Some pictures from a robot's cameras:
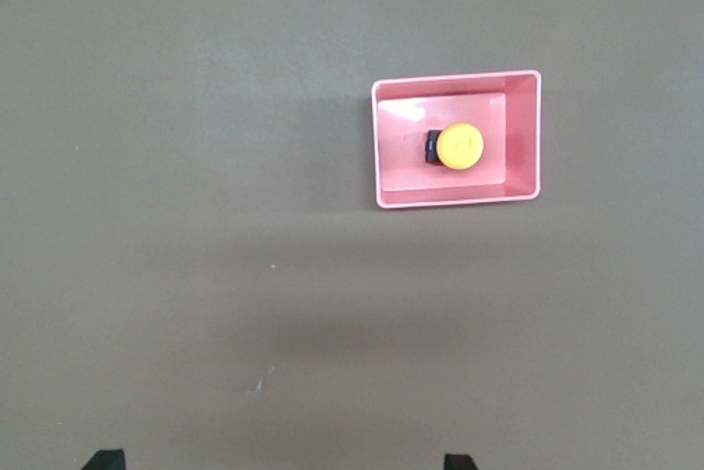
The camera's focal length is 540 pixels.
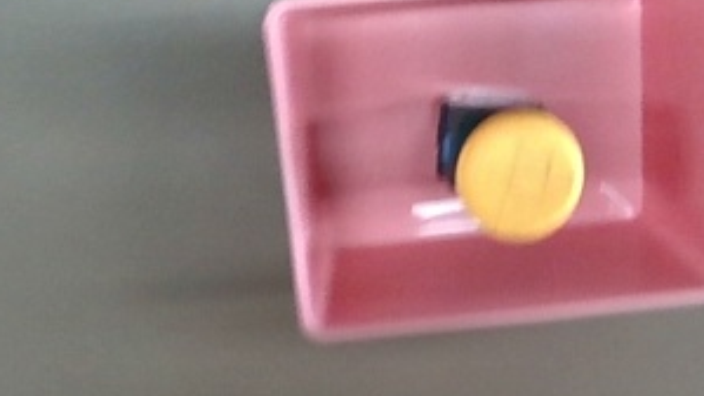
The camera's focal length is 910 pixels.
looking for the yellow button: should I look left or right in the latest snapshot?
Right
